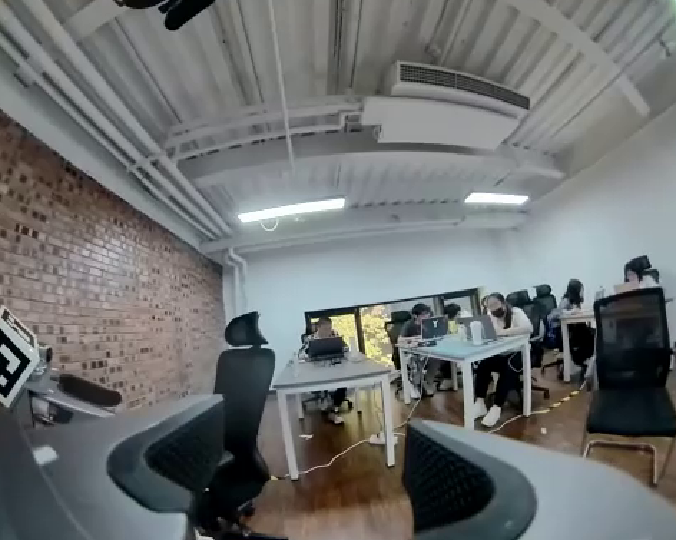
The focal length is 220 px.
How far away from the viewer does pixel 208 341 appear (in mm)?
2488

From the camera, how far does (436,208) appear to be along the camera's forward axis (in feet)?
11.143

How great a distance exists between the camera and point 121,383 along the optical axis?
3.212 ft

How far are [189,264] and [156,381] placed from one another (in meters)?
1.498

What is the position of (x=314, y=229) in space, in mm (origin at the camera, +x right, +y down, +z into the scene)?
(-320, -559, 2987)

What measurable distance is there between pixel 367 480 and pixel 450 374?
1.921 m

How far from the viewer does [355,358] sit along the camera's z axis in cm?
181.0

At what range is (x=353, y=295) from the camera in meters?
3.541

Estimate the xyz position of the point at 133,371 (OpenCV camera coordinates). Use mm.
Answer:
(-1593, 766, 1140)

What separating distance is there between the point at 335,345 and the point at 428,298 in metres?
2.408

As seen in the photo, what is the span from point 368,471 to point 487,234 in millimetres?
4519

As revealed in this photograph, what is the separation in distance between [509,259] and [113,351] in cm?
594.4

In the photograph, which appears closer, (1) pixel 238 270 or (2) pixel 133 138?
(2) pixel 133 138

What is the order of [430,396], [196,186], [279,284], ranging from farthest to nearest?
[279,284] > [430,396] > [196,186]

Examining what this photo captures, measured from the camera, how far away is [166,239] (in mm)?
1938

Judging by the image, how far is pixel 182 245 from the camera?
2.257 m

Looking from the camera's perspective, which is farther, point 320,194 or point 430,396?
point 320,194

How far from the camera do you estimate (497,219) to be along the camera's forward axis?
11.124ft

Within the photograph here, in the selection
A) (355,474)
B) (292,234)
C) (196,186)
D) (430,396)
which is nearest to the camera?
(355,474)

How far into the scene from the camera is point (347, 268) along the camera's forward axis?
361.4cm

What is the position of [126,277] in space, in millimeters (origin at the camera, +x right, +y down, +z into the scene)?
(-1704, 6, 1286)

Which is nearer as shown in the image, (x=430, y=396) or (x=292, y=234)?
(x=430, y=396)

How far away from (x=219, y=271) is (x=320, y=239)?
5.741ft
